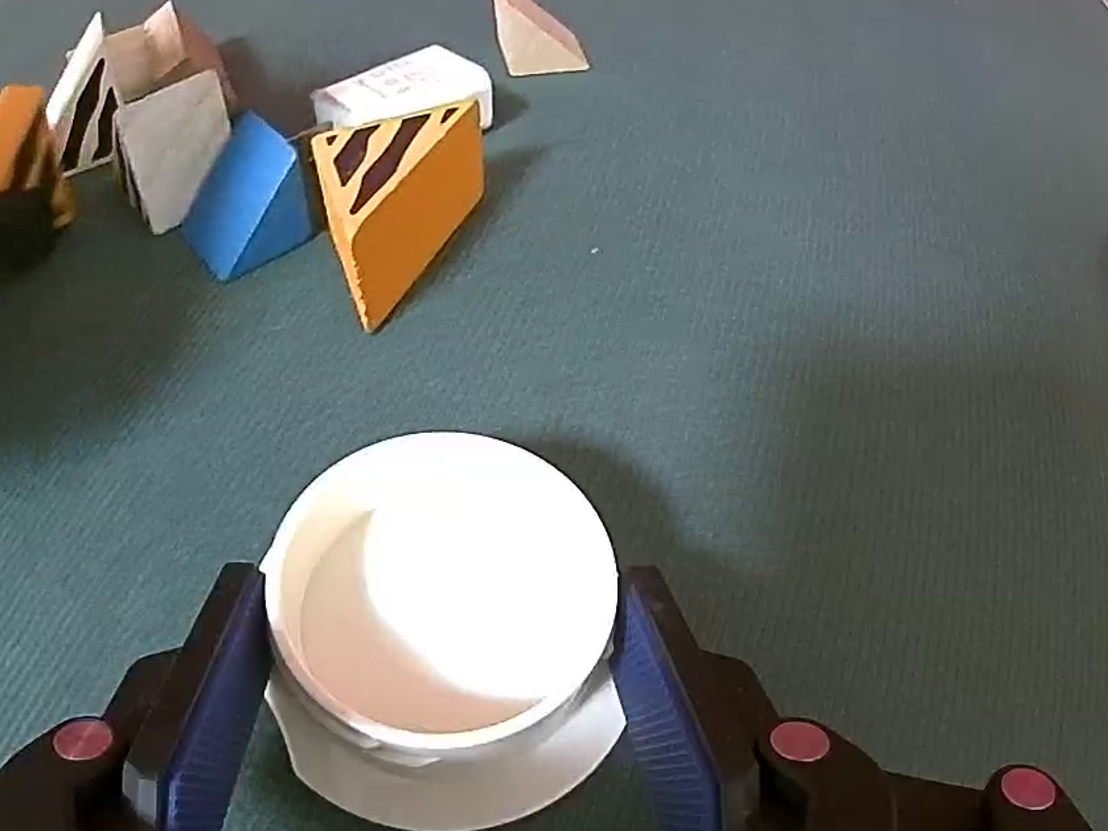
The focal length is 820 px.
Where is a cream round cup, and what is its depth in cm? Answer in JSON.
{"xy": [444, 574], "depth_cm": 11.8}
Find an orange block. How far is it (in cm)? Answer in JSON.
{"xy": [401, 187], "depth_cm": 17.5}
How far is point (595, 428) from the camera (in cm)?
16.1
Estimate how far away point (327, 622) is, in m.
0.114
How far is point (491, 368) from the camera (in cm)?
17.4
